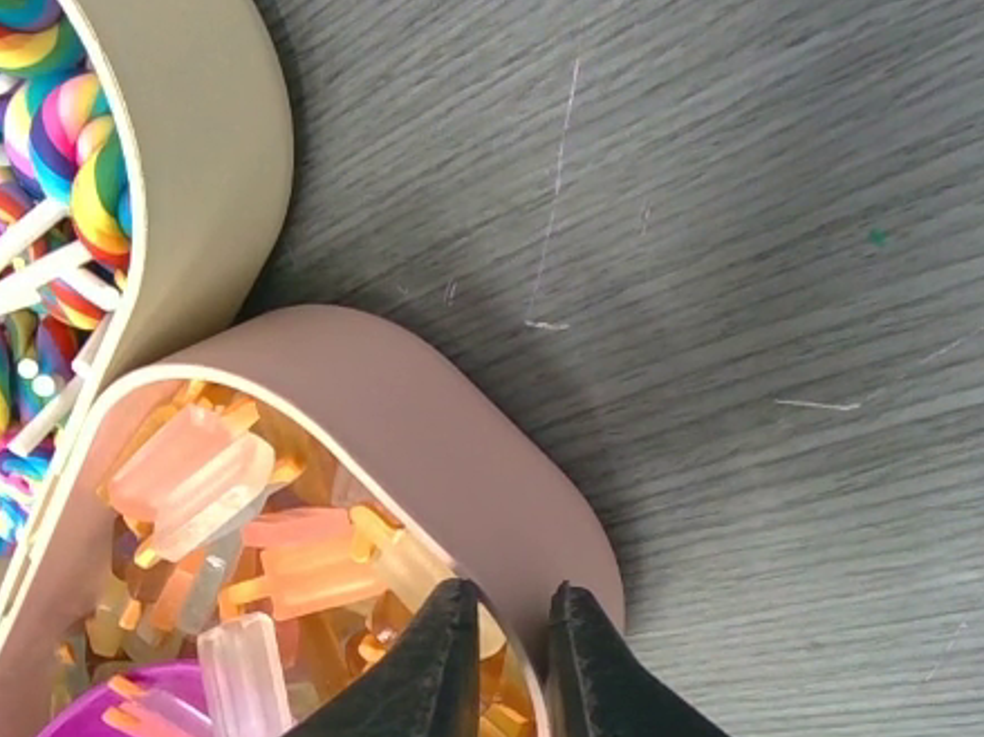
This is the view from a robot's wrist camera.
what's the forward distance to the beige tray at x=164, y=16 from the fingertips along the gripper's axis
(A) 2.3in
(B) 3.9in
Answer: (A) 2.3in
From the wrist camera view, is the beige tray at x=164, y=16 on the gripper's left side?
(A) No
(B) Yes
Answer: (B) Yes
